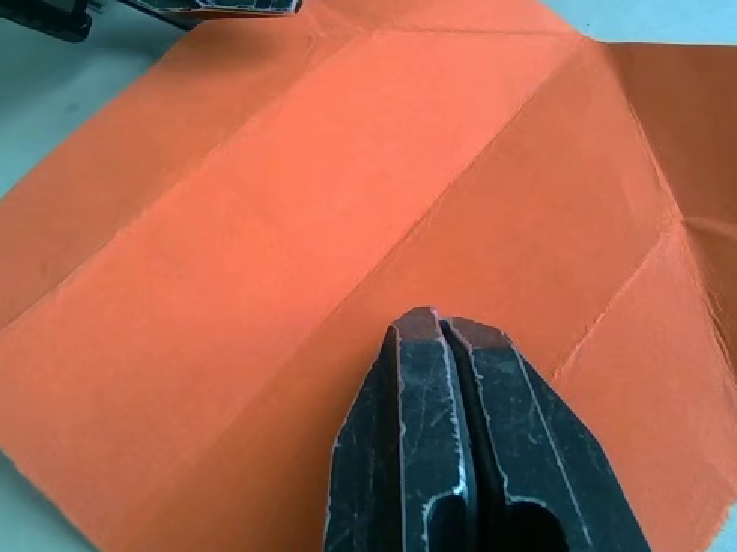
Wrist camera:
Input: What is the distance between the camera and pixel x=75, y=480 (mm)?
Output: roughly 101 millimeters
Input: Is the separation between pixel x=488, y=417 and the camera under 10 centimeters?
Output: yes
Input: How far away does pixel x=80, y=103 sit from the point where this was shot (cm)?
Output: roughly 15.0 centimeters
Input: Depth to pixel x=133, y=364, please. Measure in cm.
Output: roughly 11.1 centimeters
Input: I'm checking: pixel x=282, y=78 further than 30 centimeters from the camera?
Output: no
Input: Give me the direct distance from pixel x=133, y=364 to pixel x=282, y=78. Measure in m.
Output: roughly 0.075 meters
